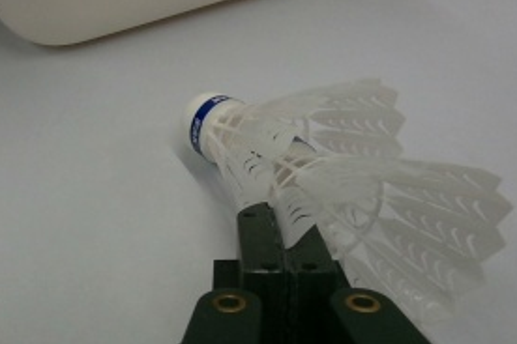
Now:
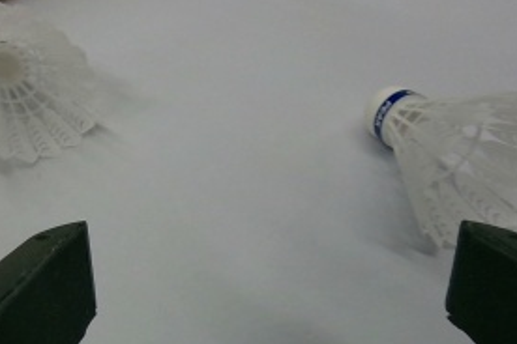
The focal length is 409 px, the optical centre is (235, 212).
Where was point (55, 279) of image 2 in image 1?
on the gripper
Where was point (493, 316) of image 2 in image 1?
on the gripper
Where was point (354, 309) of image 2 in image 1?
out of view
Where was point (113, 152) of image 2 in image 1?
out of view
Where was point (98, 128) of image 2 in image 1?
hidden
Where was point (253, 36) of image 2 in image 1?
out of view
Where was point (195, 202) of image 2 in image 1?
out of view
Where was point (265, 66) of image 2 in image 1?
out of view
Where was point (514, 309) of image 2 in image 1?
on the gripper
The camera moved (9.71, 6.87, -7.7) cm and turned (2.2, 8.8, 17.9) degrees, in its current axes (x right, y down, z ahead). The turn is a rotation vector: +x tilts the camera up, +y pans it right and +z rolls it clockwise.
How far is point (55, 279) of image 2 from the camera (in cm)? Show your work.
In image 1: it moves with the camera, so can't triangulate
Depth by eye ≈ 7.9 cm
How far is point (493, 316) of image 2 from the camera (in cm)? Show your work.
In image 1: it moves with the camera, so can't triangulate
Depth by eye ≈ 8.3 cm
